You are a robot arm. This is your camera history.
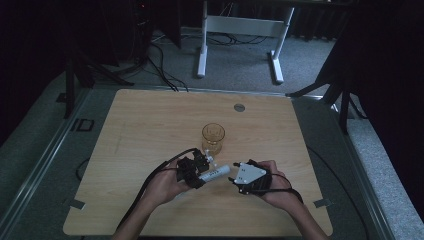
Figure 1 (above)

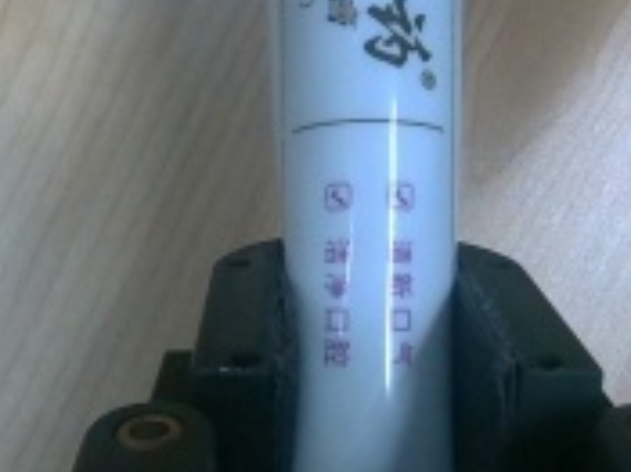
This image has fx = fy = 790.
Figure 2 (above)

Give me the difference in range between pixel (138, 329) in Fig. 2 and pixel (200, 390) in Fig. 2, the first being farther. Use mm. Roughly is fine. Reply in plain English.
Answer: It's 97 millimeters deeper.
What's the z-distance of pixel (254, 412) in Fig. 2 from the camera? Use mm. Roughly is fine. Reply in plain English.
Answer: Somewhere near 71 millimeters.
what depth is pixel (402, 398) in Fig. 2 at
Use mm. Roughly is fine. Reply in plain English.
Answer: That's 75 millimeters.
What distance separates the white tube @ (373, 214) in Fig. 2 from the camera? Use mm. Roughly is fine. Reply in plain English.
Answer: 74 millimeters from the camera.
